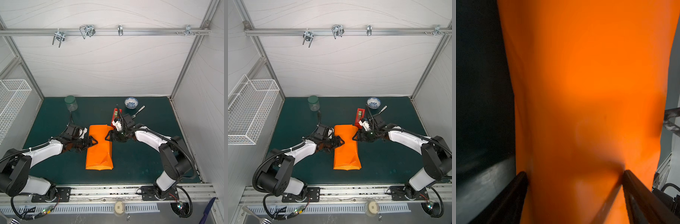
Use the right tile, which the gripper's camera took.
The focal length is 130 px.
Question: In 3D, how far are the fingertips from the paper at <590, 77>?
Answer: 7.3 centimetres.

